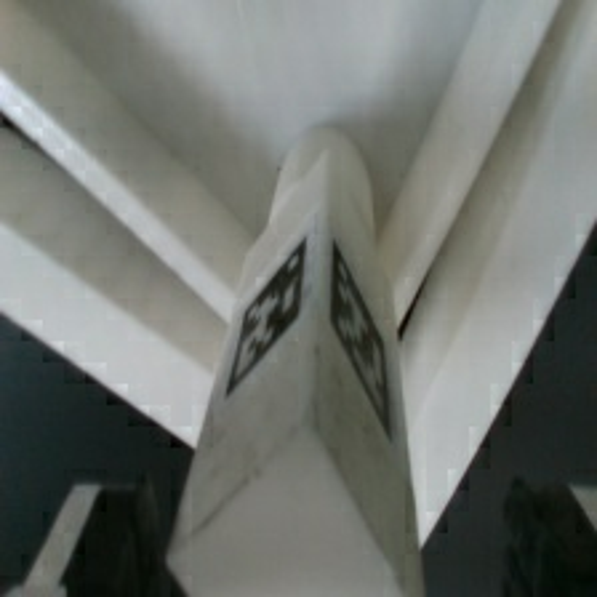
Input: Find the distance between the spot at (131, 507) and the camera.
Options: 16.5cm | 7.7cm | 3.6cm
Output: 7.7cm
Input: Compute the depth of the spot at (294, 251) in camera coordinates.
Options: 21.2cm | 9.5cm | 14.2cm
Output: 9.5cm
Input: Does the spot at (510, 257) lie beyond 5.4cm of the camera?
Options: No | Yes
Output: Yes
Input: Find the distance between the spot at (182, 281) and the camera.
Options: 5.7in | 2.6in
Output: 5.7in
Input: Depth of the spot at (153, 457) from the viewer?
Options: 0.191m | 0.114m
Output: 0.191m
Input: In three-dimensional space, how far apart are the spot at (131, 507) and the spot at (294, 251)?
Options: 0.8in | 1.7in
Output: 1.7in
